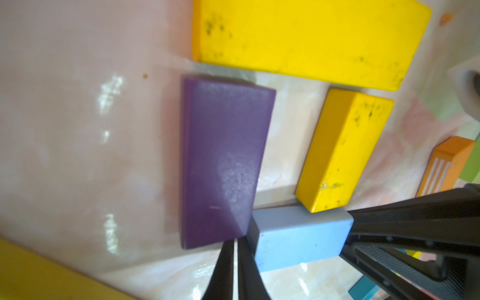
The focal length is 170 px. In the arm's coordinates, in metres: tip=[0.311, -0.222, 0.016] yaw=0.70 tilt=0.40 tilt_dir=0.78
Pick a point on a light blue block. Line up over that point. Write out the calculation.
Light blue block: pixel (292, 236)
Where the gripper would land: (236, 238)
Gap right in the image: about 0.023 m
Gap up in the image: about 0.011 m
Image right, in the arm's axes = (cos(yaw), sin(yaw)) = (cos(0.70), sin(0.70)) = (0.765, 0.644)
Image up, in the arm's axes = (-sin(yaw), cos(yaw)) = (-0.644, 0.765)
Move = gap right * image right + gap up * image up = 0.023 * (0.765, 0.644) + 0.011 * (-0.644, 0.765) = (0.011, 0.023) m
New position = tip + move = (0.311, -0.222) + (0.011, 0.023) = (0.322, -0.199) m
Length of the move = sqrt(0.011^2 + 0.023^2) = 0.025 m
Lined up before moving (within 0.02 m)? 0.025 >= 0.02, so no
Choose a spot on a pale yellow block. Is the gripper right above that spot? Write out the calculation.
Pale yellow block: pixel (42, 281)
Where the gripper would land: (236, 238)
Gap right in the image: about -0.074 m
Gap up in the image: about 0.024 m, after correcting for the viewing angle (in raw pixels, the point is below the landing spot)
Image right, in the arm's axes = (cos(yaw), sin(yaw)) = (cos(0.70), sin(0.70)) = (0.765, 0.644)
Image up, in the arm's axes = (-sin(yaw), cos(yaw)) = (-0.644, 0.765)
Move = gap right * image right + gap up * image up = -0.074 * (0.765, 0.644) + 0.024 * (-0.644, 0.765) = (-0.072, -0.029) m
New position = tip + move = (0.311, -0.222) + (-0.072, -0.029) = (0.239, -0.251) m
Length of the move = sqrt((-0.072)^2 + (-0.029)^2) = 0.078 m
Lined up (within 0.02 m)? 0.078 >= 0.02, so no
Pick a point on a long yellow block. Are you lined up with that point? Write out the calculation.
Long yellow block: pixel (354, 117)
Where the gripper would land: (236, 238)
Gap right in the image: about 0.049 m
Gap up in the image: about 0.066 m
Image right, in the arm's axes = (cos(yaw), sin(yaw)) = (cos(0.70), sin(0.70)) = (0.765, 0.644)
Image up, in the arm's axes = (-sin(yaw), cos(yaw)) = (-0.644, 0.765)
Move = gap right * image right + gap up * image up = 0.049 * (0.765, 0.644) + 0.066 * (-0.644, 0.765) = (-0.005, 0.082) m
New position = tip + move = (0.311, -0.222) + (-0.005, 0.082) = (0.306, -0.140) m
Length of the move = sqrt((-0.005)^2 + 0.082^2) = 0.082 m
Lined up (within 0.02 m)? 0.082 >= 0.02, so no
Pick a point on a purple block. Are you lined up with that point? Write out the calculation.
Purple block: pixel (227, 107)
Where the gripper would land: (236, 238)
Gap right in the image: about -0.009 m
Gap up in the image: about 0.075 m
Image right, in the arm's axes = (cos(yaw), sin(yaw)) = (cos(0.70), sin(0.70)) = (0.765, 0.644)
Image up, in the arm's axes = (-sin(yaw), cos(yaw)) = (-0.644, 0.765)
Move = gap right * image right + gap up * image up = -0.009 * (0.765, 0.644) + 0.075 * (-0.644, 0.765) = (-0.055, 0.052) m
New position = tip + move = (0.311, -0.222) + (-0.055, 0.052) = (0.256, -0.170) m
Length of the move = sqrt((-0.055)^2 + 0.052^2) = 0.076 m
Lined up (within 0.02 m)? 0.076 >= 0.02, so no
